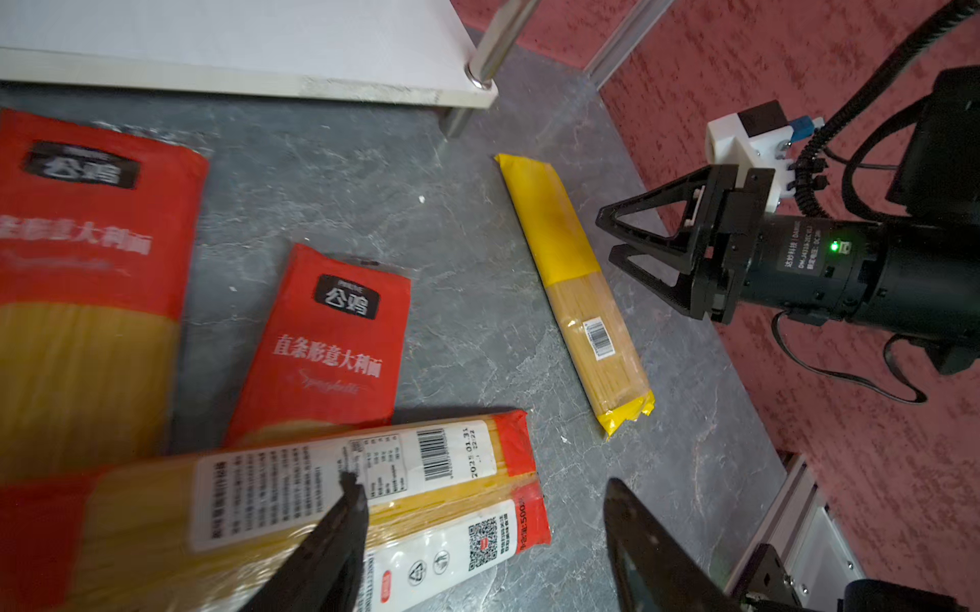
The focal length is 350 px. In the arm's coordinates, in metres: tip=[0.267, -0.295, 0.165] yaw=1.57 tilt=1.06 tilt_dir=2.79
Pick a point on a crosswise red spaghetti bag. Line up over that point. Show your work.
Crosswise red spaghetti bag: at (275, 487)
Spot straight below the gripper: (350, 505)
Error right in the image ≈ -0.045 m
Error up in the image ≈ 0.007 m
Image right, in the arm's axes = (cos(yaw), sin(yaw)) = (cos(1.57), sin(1.57)) = (0.001, 1.000)
Image up, in the arm's axes = (-sin(yaw), cos(yaw)) = (-1.000, 0.001)
Move = error right * image right + error up * image up = -0.045 * (0.001, 1.000) + 0.007 * (-1.000, 0.001) = (-0.007, -0.045) m
Target = tip + move = (0.267, -0.295) + (-0.007, -0.045) = (0.260, -0.340) m
Distance to move = sqrt((-0.007)^2 + (-0.045)^2) = 0.046 m
Already lined up (within 0.02 m)? 0.046 >= 0.02, so no
